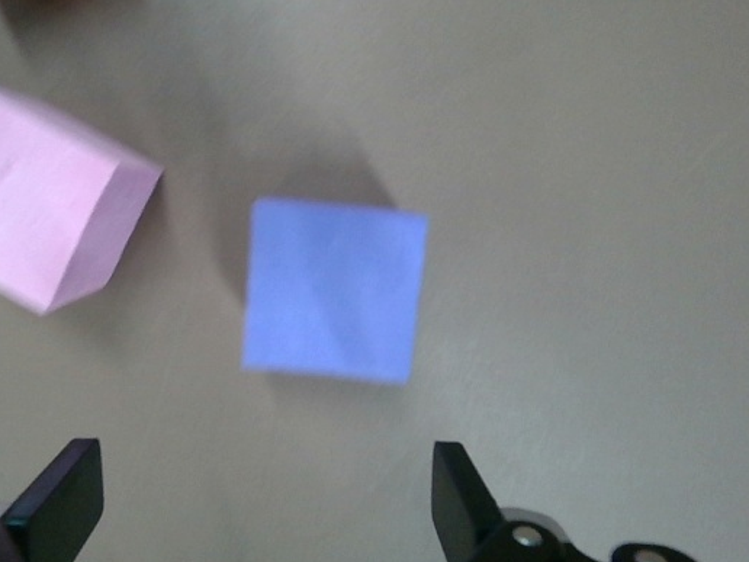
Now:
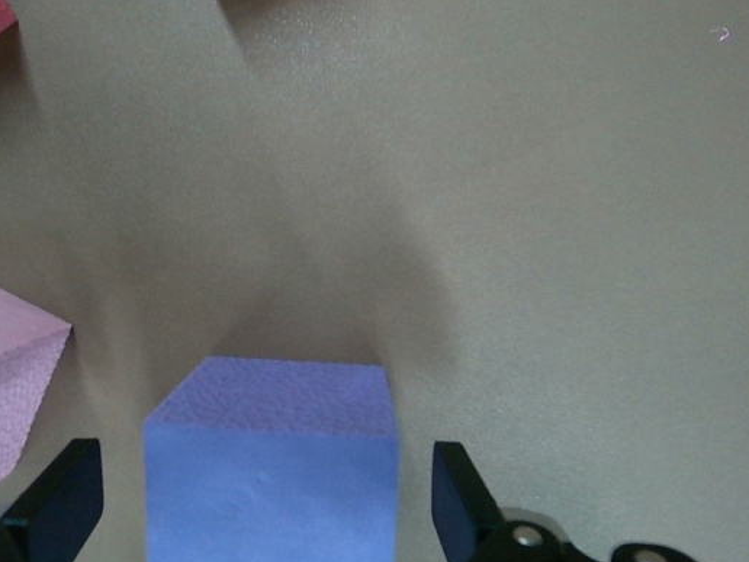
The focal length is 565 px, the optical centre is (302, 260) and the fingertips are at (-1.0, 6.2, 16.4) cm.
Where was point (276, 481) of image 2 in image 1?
[341, 246]
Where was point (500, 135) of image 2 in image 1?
[493, 42]
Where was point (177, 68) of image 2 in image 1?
out of view
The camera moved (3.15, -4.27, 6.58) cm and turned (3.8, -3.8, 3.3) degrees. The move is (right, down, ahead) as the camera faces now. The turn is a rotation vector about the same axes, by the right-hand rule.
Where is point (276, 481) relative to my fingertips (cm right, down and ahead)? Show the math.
Match in image 1: (341, 246)
Lens distortion: small
With the camera's turn undone = (341, 246) rotated by (-3.8, 3.8, -3.3) degrees = (379, 280)
Disparity in y = 280 - 481 = -201 px
Pixels from centre = 280 - 260 = 20 px
Depth = (focal length · move down - pixels from centre · move ahead) / disparity = (565 · (-4.27) - 20 · 6.58) / (-201) = (-2412.55 - 131.6) / (-201) = -2544.15 / (-201) = 12.7 cm
Right of the camera = (x - centre x) · depth / focal length = (276 - 302) · 12.7 / 565 = -0.6 cm
Down from the camera = (y - centre y) · depth / focal length = (481 - 260) · 12.7 / 565 = 5.0 cm
From the fingertips = (right, down, depth) - fingertips = (-0.6, 5.0, 12.7) - (-1.0, 6.2, 16.4) = (0.4, -1.2, -3.7) cm
If I closed now, would that point be between the fingertips? maybe
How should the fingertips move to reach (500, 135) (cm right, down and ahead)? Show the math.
Match in image 1: (493, 42)
Lens distortion: small
With the camera's turn undone = (493, 42) rotated by (-3.8, 3.8, -3.3) degrees = (519, 68)
Disparity in y = 68 - 135 = -67 px
Pixels from centre = 68 - 260 = -192 px
Depth = (focal length · move down - pixels from centre · move ahead) / disparity = (565 · (-4.27) - (-192) · 6.58) / (-67) = (-2412.55 - (-1263.36)) / (-67) = -1149.19 / (-67) = 17.2 cm
Right of the camera = (x - centre x) · depth / focal length = (500 - 302) · 17.2 / 565 = 6.0 cm
Down from the camera = (y - centre y) · depth / focal length = (135 - 260) · 17.2 / 565 = -3.8 cm
From the fingertips = (right, down, depth) - fingertips = (6.0, -3.8, 17.2) - (-1.0, 6.2, 16.4) = (7.0, -10.0, 0.8) cm
If I closed now, would that point be between the fingertips? no
